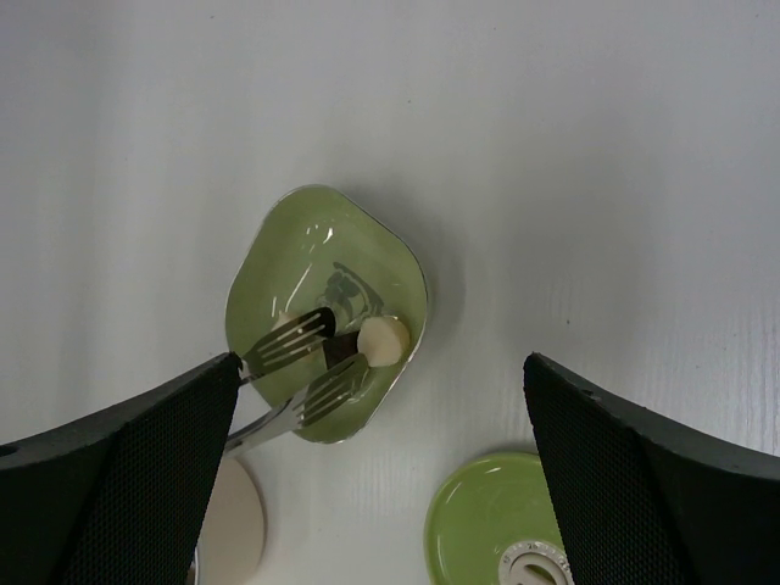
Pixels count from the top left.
[request] Is the green dish seen at [317, 244] left or right of the gripper, and by how much (inches)? Format: JSON Use signs: + is right.
[reply] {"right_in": -1.8}
[request] fingertips to the lid seen at [488, 531] under 3 inches? Format: JSON
[reply] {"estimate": false}
[request] Would moving the gripper 4 inches in its pointing direction leave it still before the green dish seen at [317, 244]? Format: JSON
[reply] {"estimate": true}
